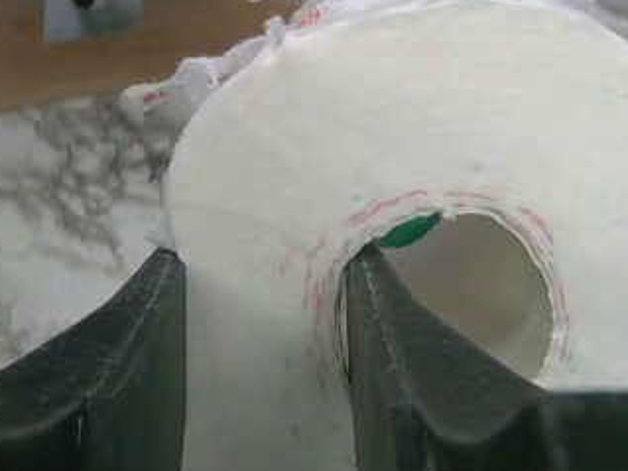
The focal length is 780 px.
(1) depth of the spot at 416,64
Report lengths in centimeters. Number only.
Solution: 13
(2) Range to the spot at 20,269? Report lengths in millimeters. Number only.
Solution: 667
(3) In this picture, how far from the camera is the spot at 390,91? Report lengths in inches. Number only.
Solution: 5
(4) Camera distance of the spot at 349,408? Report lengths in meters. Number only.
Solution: 0.14
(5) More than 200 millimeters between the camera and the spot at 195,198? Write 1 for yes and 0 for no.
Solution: 0
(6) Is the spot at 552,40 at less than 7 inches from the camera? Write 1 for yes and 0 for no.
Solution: 1
